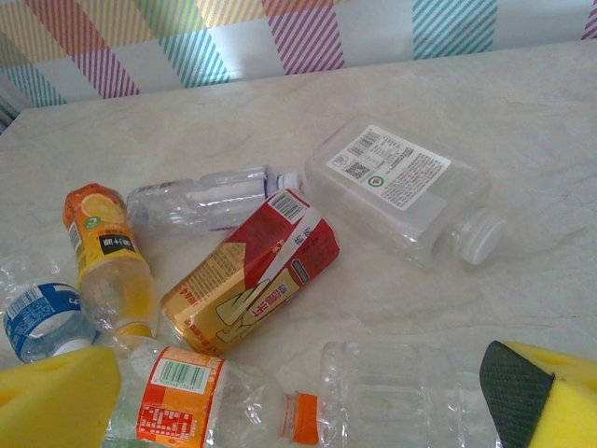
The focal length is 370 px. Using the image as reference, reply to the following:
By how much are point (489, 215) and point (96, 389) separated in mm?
258

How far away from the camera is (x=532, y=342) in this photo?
246 millimetres

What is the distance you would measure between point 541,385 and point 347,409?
150 mm

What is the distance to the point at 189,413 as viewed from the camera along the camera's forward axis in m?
0.217

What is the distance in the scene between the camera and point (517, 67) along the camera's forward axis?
15.41 inches

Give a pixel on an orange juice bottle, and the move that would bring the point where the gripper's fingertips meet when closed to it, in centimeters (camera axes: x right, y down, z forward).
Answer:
(107, 271), offset (-16.5, 0.5, 22.7)

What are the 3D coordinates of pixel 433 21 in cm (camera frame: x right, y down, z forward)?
(16.0, -23.4, 41.9)

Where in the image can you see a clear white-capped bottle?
[400, 188]

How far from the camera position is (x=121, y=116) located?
583mm

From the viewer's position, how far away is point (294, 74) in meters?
0.509

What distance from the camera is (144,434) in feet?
0.714

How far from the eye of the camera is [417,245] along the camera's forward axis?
266 millimetres

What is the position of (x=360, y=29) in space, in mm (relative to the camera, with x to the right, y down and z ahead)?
(81, -239, 445)

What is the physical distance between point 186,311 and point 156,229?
139mm

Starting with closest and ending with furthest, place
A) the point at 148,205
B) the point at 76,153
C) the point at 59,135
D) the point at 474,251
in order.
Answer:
1. the point at 474,251
2. the point at 148,205
3. the point at 76,153
4. the point at 59,135

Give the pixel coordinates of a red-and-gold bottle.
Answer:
[251, 285]

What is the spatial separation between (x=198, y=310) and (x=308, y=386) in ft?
0.326

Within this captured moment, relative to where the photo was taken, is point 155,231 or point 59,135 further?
point 59,135

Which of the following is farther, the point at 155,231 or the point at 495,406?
the point at 155,231

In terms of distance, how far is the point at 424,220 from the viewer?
265mm
